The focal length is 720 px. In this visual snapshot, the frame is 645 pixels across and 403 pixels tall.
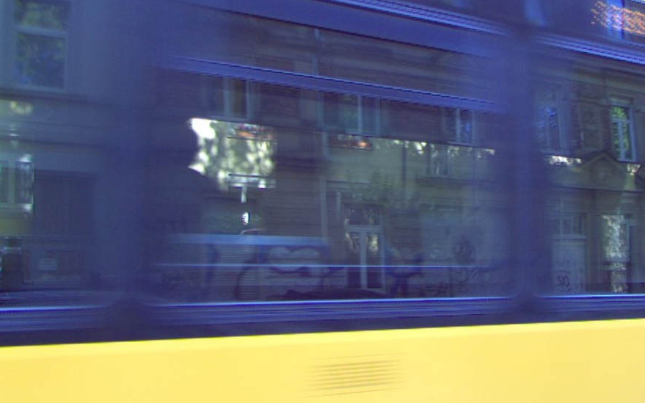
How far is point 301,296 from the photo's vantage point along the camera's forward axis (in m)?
2.81

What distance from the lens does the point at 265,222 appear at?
2683 mm

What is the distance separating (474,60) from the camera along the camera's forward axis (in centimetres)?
325

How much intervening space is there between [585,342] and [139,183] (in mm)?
3063

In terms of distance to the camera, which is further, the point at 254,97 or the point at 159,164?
the point at 159,164

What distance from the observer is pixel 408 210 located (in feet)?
16.5

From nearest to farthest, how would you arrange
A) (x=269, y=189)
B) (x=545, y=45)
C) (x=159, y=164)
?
1. (x=269, y=189)
2. (x=545, y=45)
3. (x=159, y=164)

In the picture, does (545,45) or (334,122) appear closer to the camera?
(334,122)

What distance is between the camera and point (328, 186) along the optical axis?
112 inches

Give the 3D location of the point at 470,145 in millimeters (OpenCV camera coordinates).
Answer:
(674, -244, 3277)

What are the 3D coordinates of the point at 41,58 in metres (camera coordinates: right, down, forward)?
(-1.69, -0.82, 4.46)

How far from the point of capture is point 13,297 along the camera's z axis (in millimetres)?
2339

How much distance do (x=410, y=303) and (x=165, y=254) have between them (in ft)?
7.89

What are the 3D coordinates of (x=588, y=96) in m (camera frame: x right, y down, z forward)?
(1.32, -0.50, 3.58)

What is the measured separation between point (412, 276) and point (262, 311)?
90 cm

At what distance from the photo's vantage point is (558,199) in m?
3.57

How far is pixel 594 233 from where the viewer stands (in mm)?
3455

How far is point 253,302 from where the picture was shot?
2.67m

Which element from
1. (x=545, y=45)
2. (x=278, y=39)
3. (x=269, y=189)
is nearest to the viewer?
(x=269, y=189)

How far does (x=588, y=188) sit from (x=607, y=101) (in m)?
0.42

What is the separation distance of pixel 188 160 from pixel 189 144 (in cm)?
19

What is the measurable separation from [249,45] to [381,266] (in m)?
1.01

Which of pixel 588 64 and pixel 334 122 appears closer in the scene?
pixel 334 122
